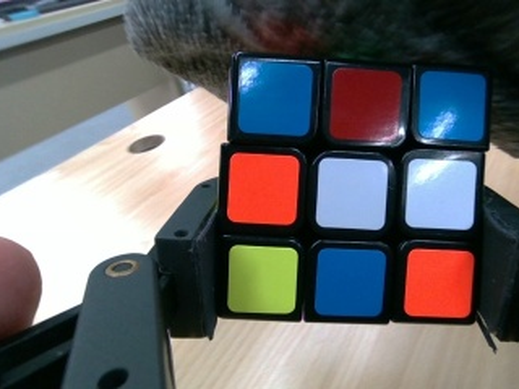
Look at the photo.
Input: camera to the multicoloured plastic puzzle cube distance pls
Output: Somewhere near 83mm.
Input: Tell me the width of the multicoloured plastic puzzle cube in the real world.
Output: Somewhere near 63mm.
